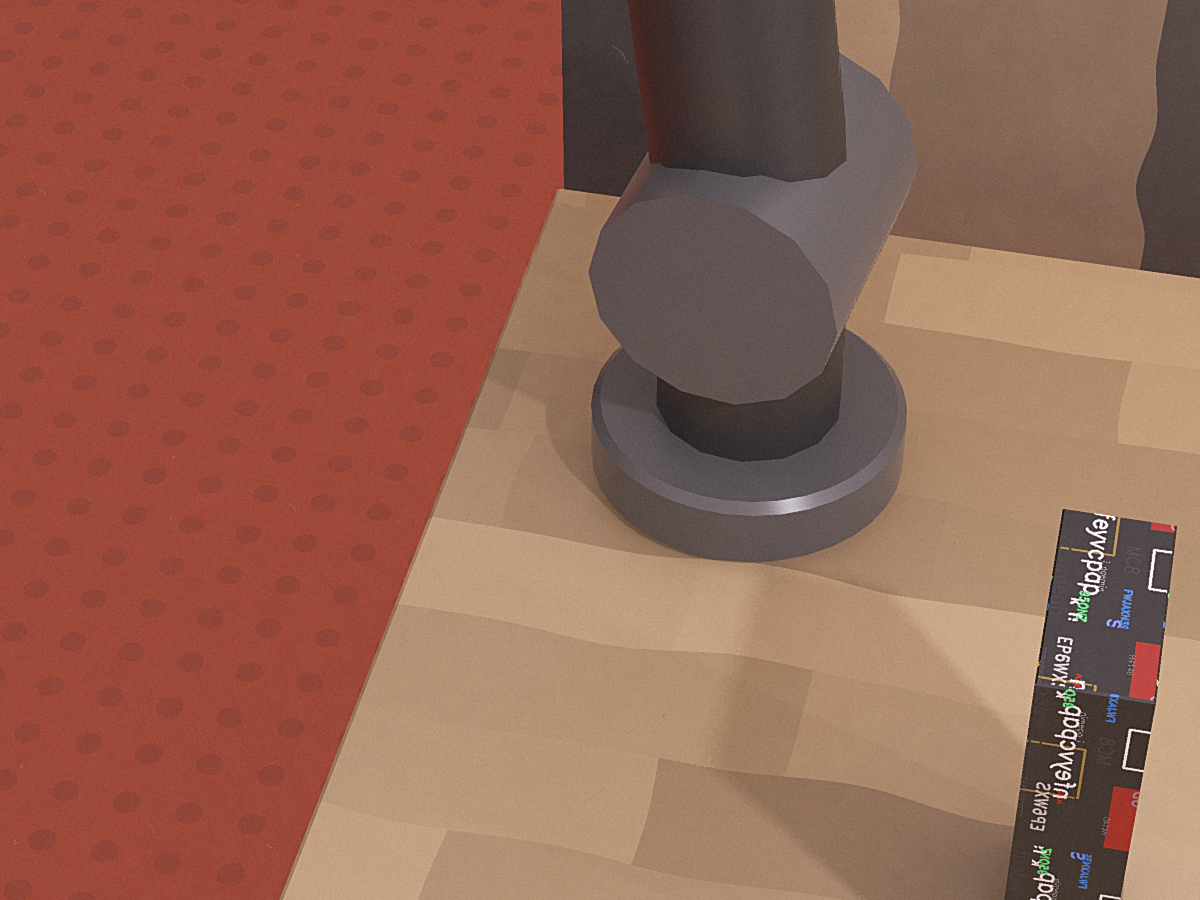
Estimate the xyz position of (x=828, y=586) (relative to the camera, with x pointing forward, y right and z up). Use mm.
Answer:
(1252, 96, -57)

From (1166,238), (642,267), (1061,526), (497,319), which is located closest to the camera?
(1061,526)

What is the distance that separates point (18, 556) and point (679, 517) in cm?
134.7

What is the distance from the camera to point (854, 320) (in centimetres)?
137.7

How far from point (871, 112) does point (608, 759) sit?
11.06 inches

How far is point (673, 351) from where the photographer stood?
120.5 cm

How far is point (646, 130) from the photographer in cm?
118.1

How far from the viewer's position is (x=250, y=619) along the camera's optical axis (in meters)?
2.439

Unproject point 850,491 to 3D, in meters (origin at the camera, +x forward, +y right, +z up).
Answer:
(1.249, 0.104, -0.017)

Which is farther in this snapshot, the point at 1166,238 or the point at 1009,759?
the point at 1166,238

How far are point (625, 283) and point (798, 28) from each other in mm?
130

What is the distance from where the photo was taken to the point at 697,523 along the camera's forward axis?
1248 mm

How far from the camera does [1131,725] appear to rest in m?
0.975

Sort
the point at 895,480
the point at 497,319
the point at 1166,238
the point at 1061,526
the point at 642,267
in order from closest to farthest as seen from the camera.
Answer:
the point at 1061,526, the point at 642,267, the point at 895,480, the point at 1166,238, the point at 497,319

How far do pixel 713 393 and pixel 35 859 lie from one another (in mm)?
1192

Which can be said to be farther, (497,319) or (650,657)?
(497,319)

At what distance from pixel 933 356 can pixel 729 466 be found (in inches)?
5.92

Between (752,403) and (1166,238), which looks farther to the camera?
(1166,238)

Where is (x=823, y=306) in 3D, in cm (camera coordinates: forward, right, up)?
(116.1, 8.7, 5.6)

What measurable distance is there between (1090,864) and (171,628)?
1498 millimetres

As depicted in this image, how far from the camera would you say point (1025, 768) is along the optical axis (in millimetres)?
1000

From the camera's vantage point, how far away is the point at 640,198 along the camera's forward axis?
1.162 meters

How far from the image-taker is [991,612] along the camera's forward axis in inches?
48.85
